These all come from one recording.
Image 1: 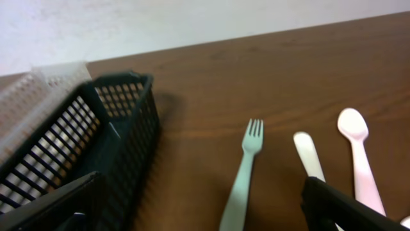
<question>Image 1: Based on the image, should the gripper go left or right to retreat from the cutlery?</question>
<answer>left</answer>
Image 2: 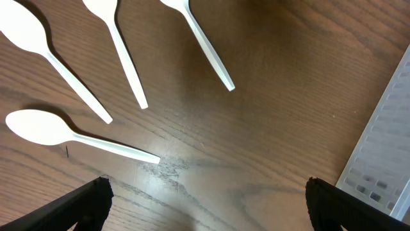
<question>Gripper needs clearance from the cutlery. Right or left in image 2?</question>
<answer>right</answer>
